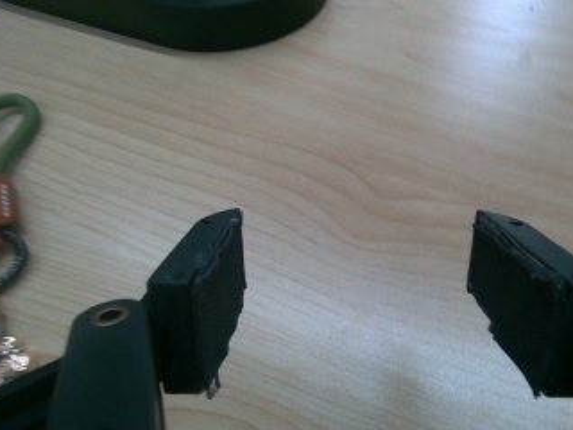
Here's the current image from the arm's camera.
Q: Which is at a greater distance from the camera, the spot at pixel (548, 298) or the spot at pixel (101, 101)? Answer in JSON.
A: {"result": "spot at pixel (101, 101)"}
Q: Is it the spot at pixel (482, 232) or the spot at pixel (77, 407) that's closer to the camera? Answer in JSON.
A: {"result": "spot at pixel (77, 407)"}
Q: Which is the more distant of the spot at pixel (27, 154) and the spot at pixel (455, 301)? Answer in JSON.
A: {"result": "spot at pixel (27, 154)"}
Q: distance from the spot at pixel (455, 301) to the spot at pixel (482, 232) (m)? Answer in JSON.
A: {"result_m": 0.075}
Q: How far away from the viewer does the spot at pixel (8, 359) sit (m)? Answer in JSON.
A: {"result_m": 0.156}
